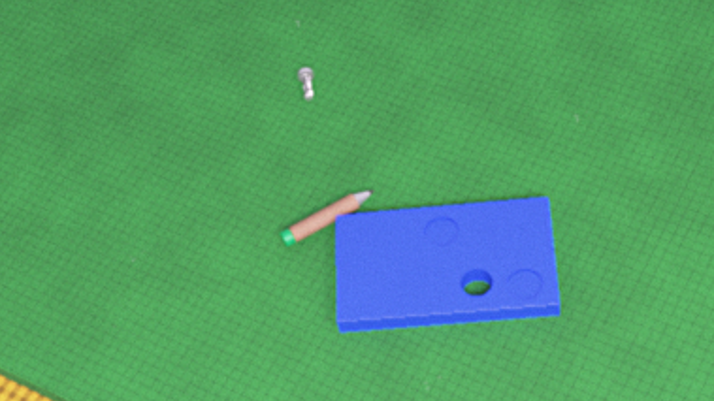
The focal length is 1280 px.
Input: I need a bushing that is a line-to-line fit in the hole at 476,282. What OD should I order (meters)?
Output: 0.03
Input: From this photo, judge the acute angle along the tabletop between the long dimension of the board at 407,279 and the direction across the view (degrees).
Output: 1
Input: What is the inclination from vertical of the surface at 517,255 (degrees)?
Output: 90
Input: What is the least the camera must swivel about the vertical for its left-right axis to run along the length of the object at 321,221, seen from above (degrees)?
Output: 29
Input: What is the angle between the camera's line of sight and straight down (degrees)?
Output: 35
